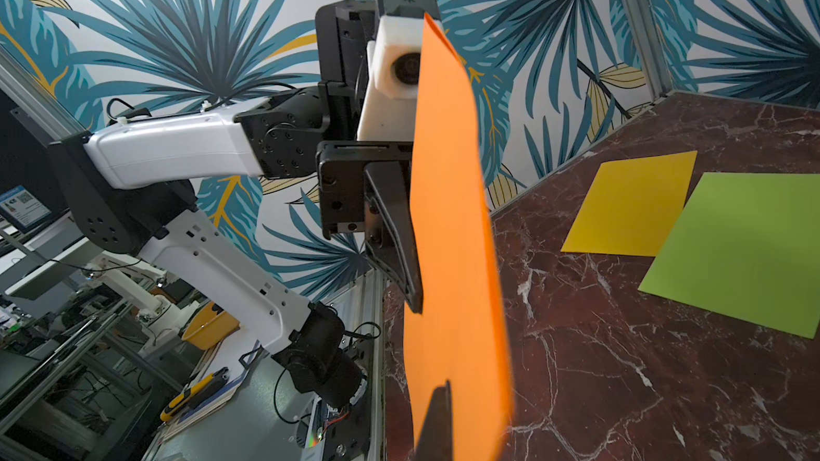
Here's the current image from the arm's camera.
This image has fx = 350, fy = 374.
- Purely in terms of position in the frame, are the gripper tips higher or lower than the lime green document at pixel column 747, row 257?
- lower
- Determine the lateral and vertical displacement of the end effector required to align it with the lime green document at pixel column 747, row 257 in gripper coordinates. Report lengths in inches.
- 12.6 inches to the right, 5.1 inches down
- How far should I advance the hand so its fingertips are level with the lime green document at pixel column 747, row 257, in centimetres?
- 25.5 centimetres
